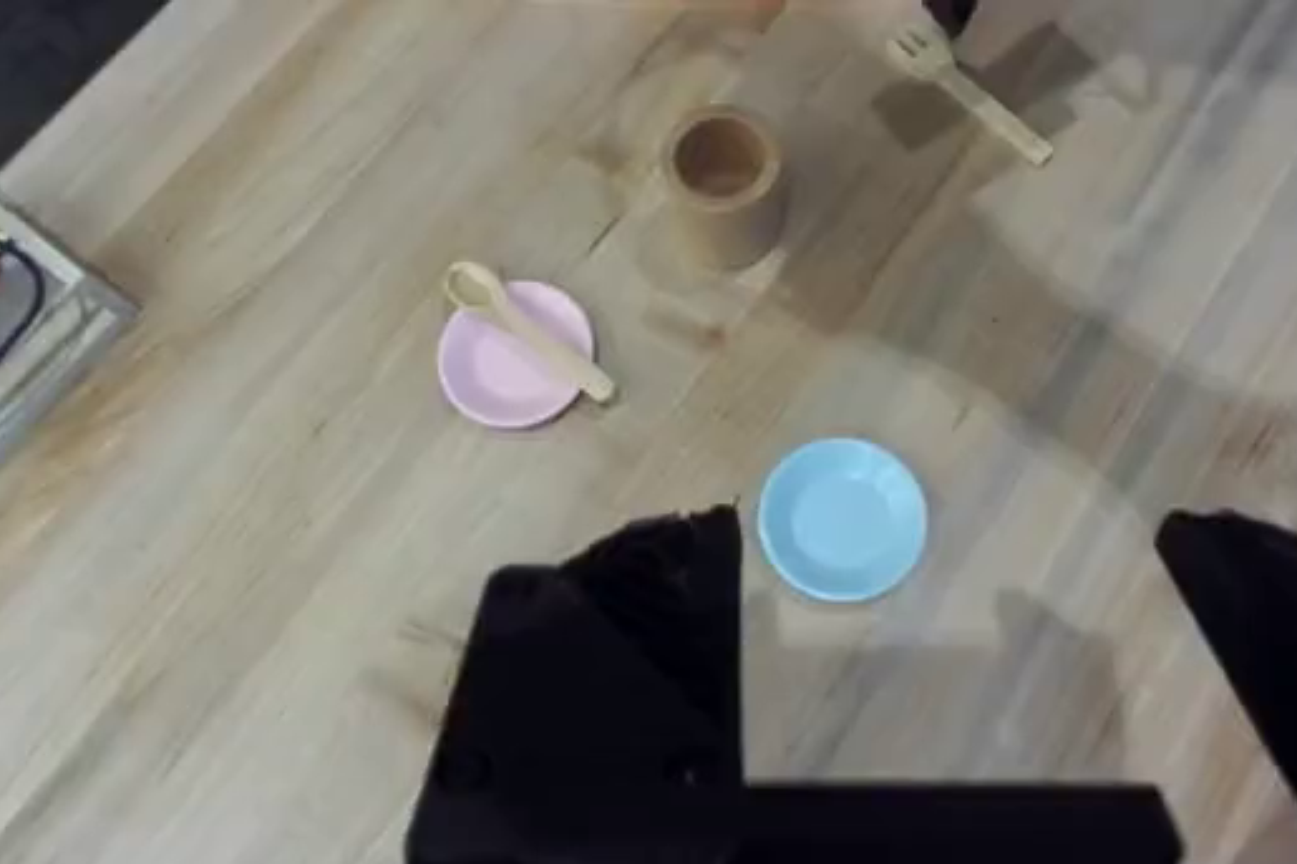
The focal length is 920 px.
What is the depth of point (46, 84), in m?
1.261
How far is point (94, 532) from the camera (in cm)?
45.7
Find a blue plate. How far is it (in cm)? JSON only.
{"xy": [842, 520], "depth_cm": 43.7}
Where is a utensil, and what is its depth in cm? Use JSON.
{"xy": [474, 288], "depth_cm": 47.0}
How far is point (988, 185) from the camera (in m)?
0.488
